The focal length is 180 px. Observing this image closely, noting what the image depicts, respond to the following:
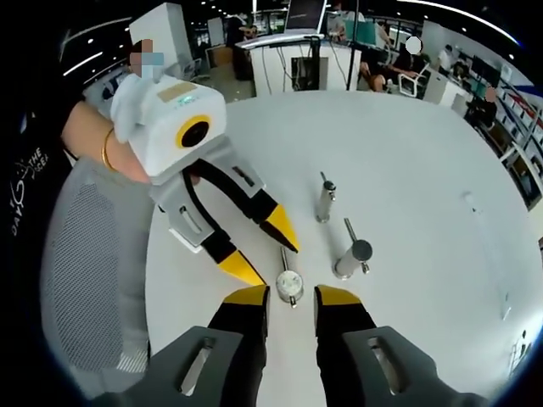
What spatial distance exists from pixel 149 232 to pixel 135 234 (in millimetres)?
43

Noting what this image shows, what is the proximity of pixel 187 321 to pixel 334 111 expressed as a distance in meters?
0.485

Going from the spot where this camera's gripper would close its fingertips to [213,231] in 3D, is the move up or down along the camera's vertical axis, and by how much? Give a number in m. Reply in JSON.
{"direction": "up", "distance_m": 0.042}

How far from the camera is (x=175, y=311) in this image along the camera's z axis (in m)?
0.163

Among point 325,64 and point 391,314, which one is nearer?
point 391,314

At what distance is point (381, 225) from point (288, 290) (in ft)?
0.525

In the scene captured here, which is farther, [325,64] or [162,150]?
[325,64]

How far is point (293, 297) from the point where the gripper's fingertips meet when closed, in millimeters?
8

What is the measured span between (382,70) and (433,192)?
2.170 m

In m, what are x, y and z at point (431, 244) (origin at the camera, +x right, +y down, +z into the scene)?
(0.212, 0.054, 0.187)

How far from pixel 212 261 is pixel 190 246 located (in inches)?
3.25

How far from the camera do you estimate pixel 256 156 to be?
0.294 metres

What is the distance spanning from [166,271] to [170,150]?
17.8 centimetres

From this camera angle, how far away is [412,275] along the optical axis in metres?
0.170

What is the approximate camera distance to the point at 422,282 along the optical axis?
0.162 metres

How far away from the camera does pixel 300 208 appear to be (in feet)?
0.767

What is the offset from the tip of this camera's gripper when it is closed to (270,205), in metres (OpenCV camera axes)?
(-0.015, -0.063, 0.036)

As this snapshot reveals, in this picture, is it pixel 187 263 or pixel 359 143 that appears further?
pixel 359 143

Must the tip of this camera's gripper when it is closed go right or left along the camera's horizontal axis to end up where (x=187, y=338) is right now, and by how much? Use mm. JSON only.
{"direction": "left", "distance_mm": 41}

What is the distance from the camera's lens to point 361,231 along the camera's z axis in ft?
0.688

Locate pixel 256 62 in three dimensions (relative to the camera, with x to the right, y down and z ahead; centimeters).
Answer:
(-27.2, -149.5, 140.1)

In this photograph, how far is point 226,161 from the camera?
15.3cm

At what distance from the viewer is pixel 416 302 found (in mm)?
150

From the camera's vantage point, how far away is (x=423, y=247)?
0.614 feet

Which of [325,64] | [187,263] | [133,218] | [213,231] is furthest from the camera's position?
[325,64]

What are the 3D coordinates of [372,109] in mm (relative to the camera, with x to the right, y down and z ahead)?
(240, -259, 386)

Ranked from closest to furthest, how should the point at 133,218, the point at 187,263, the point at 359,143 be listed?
the point at 187,263
the point at 133,218
the point at 359,143
